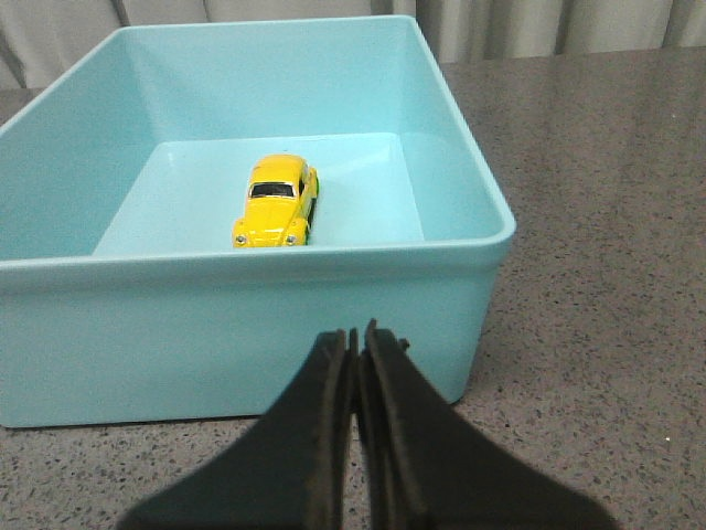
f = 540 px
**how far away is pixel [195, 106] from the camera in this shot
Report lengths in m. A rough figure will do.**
0.47

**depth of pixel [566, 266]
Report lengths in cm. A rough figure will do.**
33

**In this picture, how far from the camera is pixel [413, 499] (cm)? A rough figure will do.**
6

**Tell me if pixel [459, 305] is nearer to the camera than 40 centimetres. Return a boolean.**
true

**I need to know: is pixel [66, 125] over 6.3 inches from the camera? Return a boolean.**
true

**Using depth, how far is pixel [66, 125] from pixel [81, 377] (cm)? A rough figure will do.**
17

